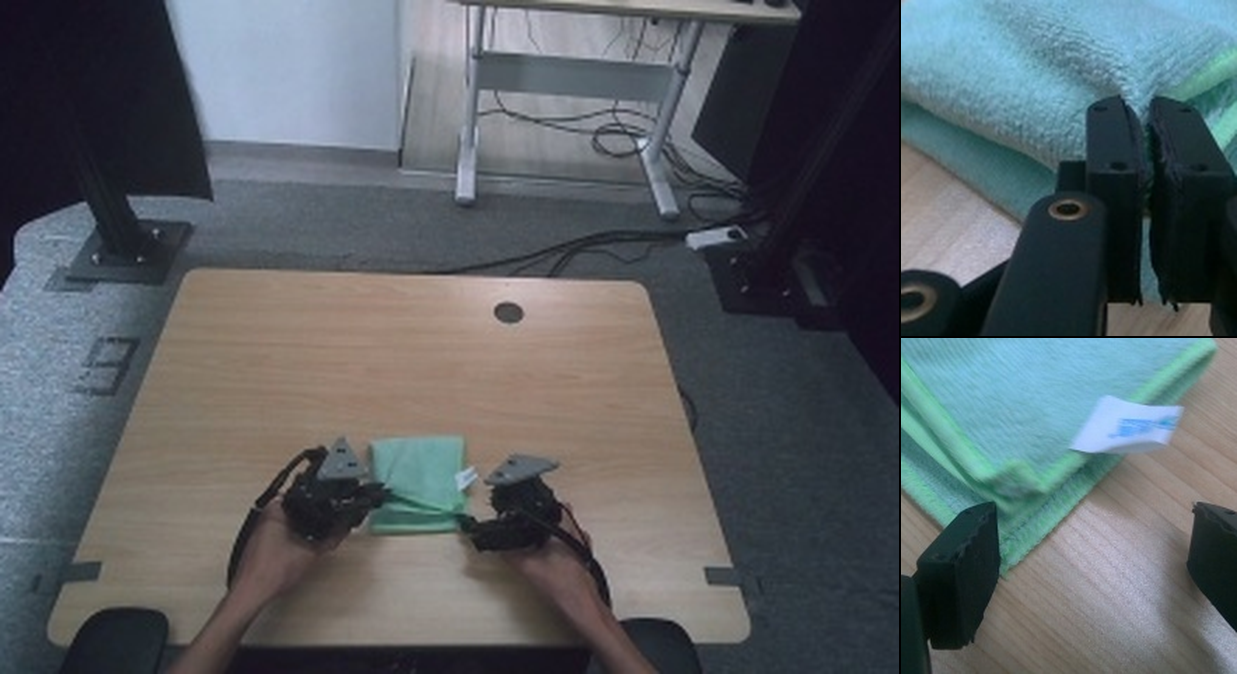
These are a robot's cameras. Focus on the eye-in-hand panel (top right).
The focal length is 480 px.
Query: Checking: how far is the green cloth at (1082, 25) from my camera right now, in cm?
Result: 12.5cm
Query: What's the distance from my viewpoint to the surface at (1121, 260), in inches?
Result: 3.3in
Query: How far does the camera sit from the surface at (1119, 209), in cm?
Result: 8.2cm
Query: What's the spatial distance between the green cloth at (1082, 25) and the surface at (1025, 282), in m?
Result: 0.083m
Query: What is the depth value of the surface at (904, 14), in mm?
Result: 151mm
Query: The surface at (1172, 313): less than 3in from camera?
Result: no
